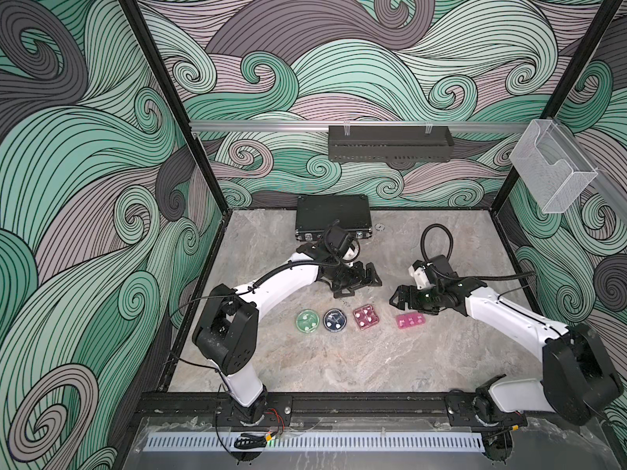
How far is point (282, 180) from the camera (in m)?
1.182
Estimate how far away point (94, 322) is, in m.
0.638
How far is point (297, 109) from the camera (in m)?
0.954
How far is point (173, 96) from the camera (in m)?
0.883
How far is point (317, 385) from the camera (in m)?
0.795
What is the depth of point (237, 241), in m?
1.136
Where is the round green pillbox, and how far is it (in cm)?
(307, 320), 90.3 cm
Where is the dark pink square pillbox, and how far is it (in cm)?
(365, 316), 91.1 cm
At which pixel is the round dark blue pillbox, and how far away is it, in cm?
(334, 320), 90.4 cm
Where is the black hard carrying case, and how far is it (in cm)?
(349, 214), 115.4 cm
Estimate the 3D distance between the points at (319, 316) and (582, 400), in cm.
66.1
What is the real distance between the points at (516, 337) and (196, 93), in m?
1.076
